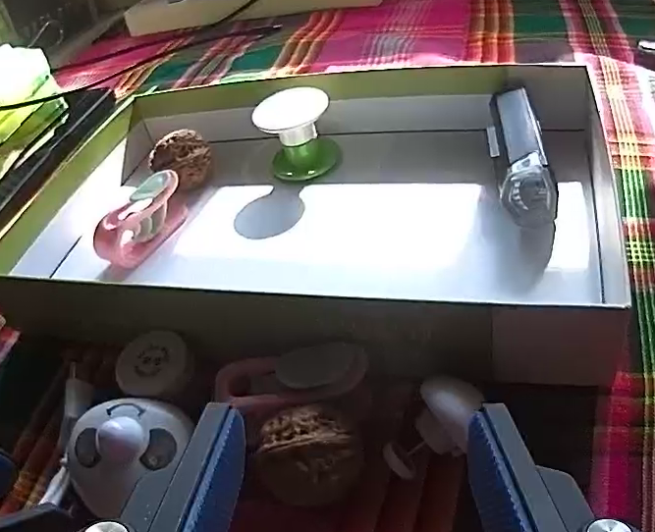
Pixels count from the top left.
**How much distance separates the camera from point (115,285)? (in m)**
Close to 0.193 m.

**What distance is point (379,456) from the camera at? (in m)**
It's roughly 0.170 m from the lens.

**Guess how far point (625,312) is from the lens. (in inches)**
It's 5.7 in away.

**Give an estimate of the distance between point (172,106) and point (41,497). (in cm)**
Best guess: 21.4 cm.

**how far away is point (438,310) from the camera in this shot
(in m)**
Somewhere near 0.160 m.

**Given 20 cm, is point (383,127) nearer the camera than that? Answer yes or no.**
no

